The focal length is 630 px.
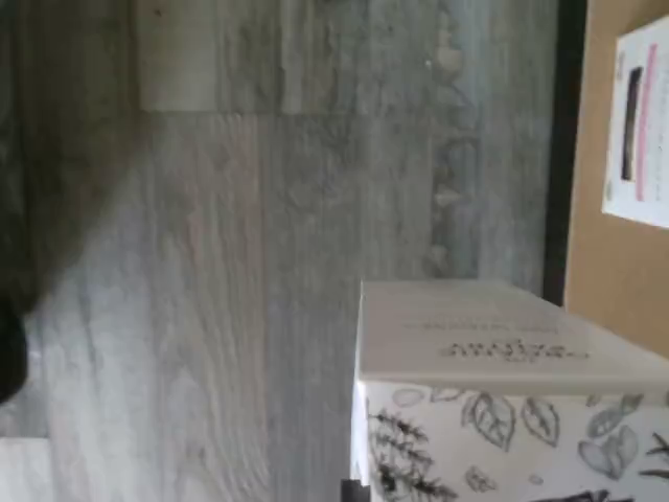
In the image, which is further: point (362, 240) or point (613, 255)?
point (362, 240)

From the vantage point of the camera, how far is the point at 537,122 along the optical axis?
514mm

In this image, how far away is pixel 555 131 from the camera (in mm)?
513

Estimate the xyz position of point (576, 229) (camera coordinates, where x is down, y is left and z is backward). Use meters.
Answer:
(-0.024, -0.169, -0.459)

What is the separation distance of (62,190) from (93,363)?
15.0 cm

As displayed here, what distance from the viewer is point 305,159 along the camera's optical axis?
1.703ft

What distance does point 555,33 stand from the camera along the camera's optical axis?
503 mm

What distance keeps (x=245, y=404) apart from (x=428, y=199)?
0.786ft

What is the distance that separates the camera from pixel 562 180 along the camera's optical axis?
1.702 feet

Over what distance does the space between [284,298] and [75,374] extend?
0.20m

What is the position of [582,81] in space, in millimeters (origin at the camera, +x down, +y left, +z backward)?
(-127, -168, -445)

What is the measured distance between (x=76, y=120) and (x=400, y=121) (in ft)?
0.87

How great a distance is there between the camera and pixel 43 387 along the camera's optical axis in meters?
0.56

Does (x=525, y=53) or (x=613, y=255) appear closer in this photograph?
(x=613, y=255)

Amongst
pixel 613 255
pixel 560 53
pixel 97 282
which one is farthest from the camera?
pixel 97 282

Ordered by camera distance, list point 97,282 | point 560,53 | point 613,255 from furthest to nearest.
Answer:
1. point 97,282
2. point 560,53
3. point 613,255

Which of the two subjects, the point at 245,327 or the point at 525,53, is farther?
the point at 245,327

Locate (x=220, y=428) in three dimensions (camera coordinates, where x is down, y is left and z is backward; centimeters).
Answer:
(14.7, 11.0, -56.1)

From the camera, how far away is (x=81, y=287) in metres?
0.54

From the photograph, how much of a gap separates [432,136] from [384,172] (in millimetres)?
48

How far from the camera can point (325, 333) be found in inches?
21.45

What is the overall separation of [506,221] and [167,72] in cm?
30.2

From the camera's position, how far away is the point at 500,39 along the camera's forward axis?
0.50 metres
